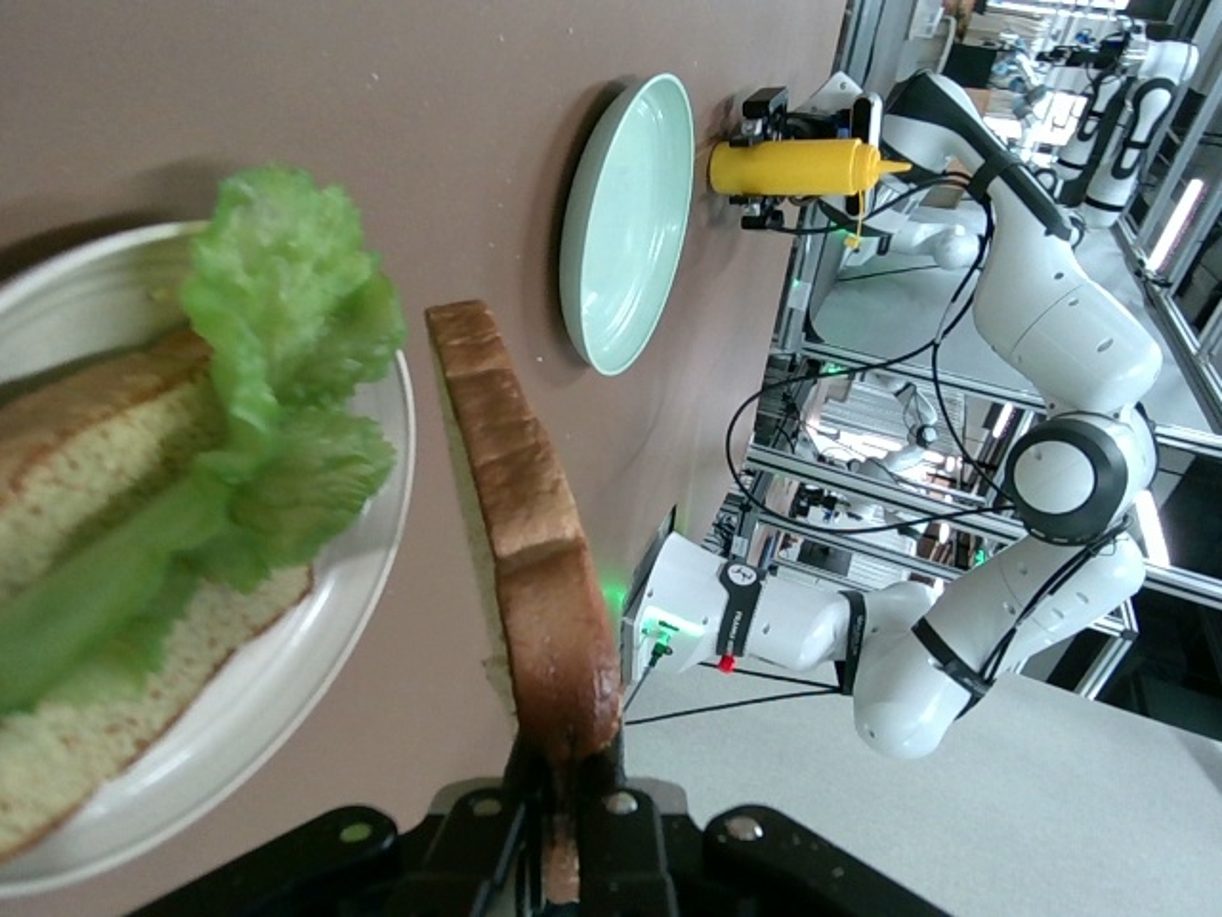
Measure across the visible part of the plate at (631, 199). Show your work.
Physical size ≈ 19.0 cm
Opposite edges: (596, 368), (654, 77)
Size in pixels = √((654 − 596)² + (368 − 77)²) = 297 px
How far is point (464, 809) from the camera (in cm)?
11.6
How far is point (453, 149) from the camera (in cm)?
33.2
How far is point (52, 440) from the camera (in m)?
0.17
